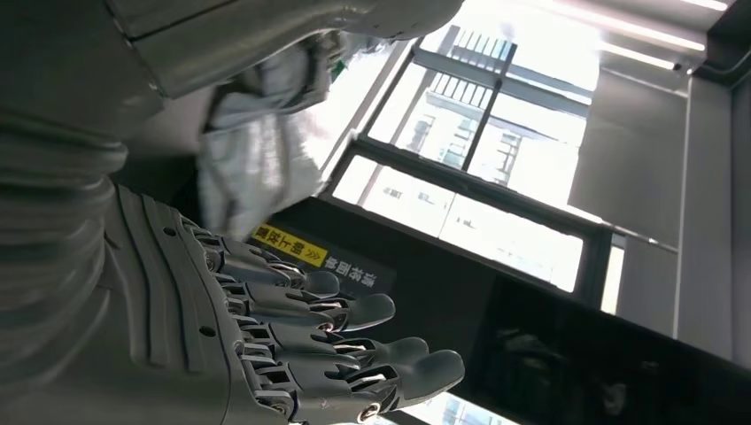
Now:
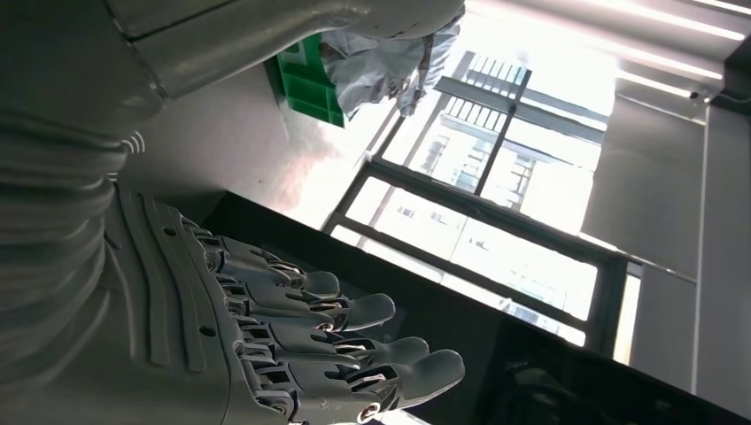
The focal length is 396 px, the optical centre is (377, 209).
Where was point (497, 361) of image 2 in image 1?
[487, 326]
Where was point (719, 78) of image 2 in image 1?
[702, 49]
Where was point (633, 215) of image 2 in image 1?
[617, 188]
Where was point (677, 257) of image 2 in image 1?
[660, 227]
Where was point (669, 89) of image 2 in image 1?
[653, 61]
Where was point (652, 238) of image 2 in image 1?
[635, 210]
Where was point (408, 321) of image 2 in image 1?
[397, 290]
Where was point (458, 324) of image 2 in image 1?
[448, 291]
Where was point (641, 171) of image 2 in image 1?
[625, 144]
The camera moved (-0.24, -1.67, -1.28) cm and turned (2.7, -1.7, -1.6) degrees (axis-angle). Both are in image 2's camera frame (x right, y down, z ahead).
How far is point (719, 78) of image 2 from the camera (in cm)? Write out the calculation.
In image 1: (702, 49)
Lens distortion: small
Corrected for the turn = (702, 49) rotated by (-2.7, 1.7, 1.6) degrees = (720, 76)
Shift in y = 76 - 78 = -2 px, too small to triangulate
Depth ≈ 343.4 cm
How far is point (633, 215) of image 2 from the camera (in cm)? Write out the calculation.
In image 1: (617, 188)
Lens distortion: small
Corrected for the turn = (617, 188) rotated by (-2.7, 1.7, 1.6) degrees = (633, 213)
Shift in y = 213 - 215 = -2 px, too small to triangulate
Depth ≈ 325.0 cm
